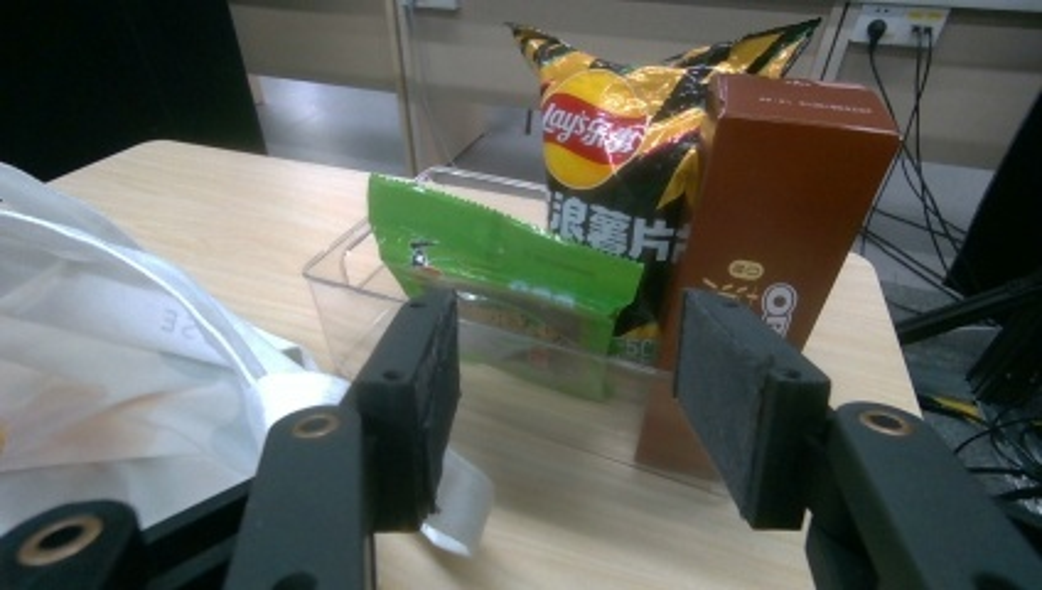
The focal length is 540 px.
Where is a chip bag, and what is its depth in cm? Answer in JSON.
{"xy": [622, 111], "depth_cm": 24.6}
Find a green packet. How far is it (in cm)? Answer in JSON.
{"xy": [549, 288], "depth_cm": 21.5}
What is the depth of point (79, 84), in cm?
121.1
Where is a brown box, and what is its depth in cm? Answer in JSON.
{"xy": [802, 143], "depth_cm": 16.6}
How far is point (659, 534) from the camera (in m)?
0.258
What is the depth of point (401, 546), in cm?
25.2
